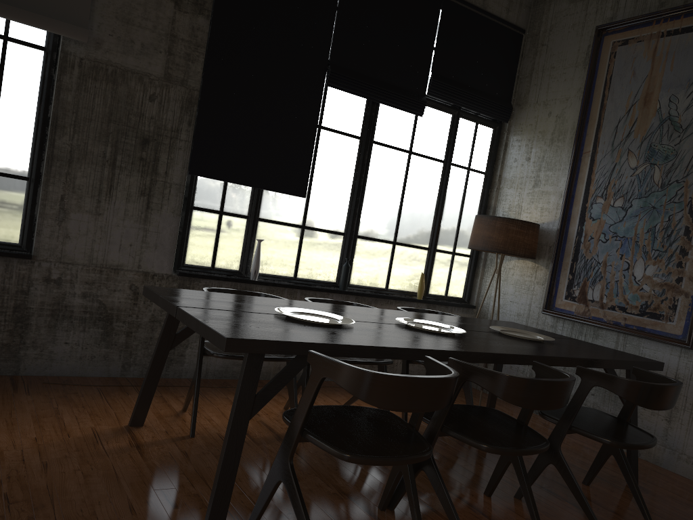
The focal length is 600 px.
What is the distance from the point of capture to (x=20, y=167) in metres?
4.80

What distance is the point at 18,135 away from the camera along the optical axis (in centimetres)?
476

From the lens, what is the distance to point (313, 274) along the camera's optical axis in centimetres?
635

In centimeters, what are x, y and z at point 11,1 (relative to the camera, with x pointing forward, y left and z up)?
(448, 250, 207)

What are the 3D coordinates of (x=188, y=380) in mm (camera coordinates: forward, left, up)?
(5599, 1475, -947)

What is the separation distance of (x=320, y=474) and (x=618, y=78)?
4.95 metres

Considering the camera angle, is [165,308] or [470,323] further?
[470,323]

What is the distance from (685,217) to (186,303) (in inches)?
175

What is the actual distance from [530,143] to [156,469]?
218 inches

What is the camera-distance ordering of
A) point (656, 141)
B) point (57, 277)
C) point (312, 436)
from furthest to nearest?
point (656, 141) > point (57, 277) > point (312, 436)

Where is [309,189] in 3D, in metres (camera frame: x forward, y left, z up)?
(6.17, 0.38, 0.93)

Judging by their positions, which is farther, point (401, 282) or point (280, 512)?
point (401, 282)

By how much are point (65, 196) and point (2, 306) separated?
39.6 inches

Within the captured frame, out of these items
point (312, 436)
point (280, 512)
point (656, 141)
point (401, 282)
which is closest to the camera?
point (312, 436)

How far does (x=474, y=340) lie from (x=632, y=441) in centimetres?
118

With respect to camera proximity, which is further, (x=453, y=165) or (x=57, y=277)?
(x=453, y=165)

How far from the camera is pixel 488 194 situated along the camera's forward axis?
7482 millimetres

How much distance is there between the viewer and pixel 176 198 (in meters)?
5.38

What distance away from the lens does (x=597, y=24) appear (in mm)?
6468

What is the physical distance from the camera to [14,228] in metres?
4.84

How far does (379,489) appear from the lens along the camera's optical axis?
3.86 metres

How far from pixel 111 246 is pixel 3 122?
1.24 metres

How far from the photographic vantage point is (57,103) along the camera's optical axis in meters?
4.78
